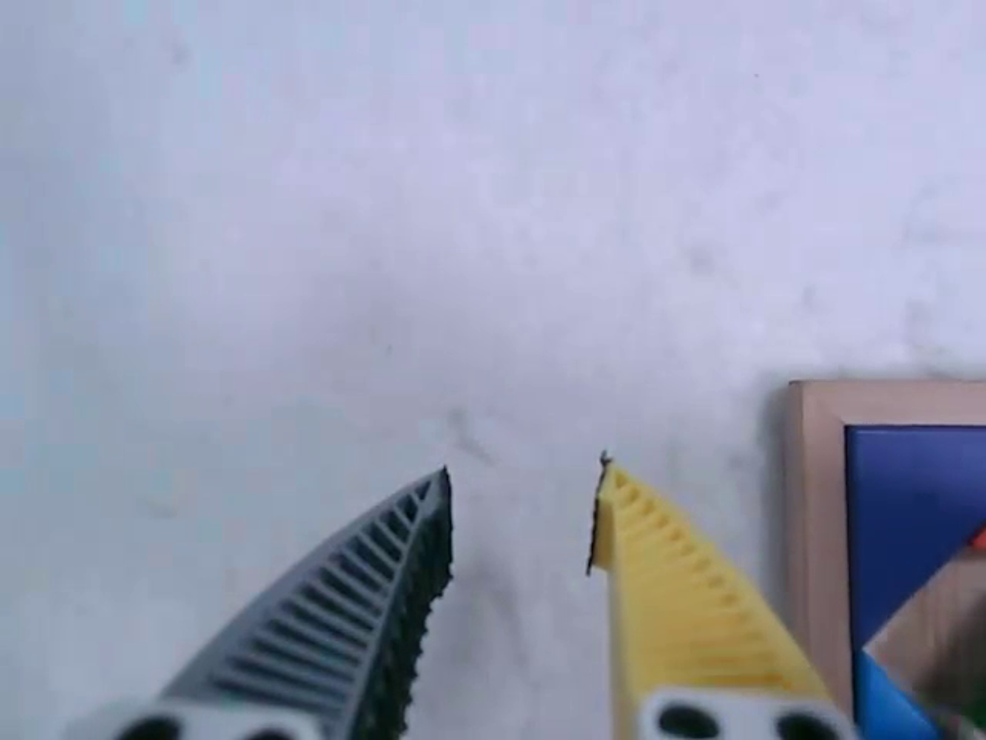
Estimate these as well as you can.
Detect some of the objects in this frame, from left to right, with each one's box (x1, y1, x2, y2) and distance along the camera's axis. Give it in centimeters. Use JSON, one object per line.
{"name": "wooden puzzle tray", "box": [786, 381, 986, 738], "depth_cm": 15.2}
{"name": "blue puzzle piece", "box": [846, 426, 986, 648], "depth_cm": 15.1}

